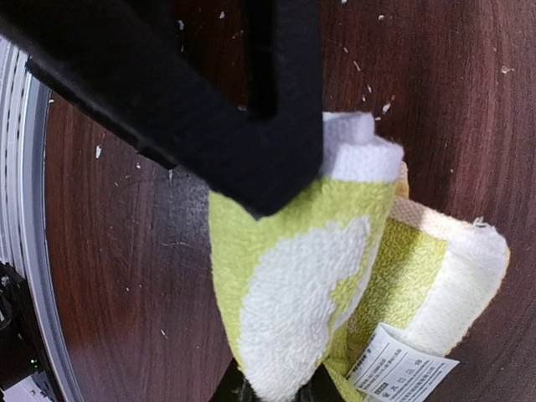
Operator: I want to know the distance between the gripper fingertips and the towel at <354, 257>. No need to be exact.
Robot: 2 inches away.
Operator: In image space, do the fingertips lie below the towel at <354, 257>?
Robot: Yes.
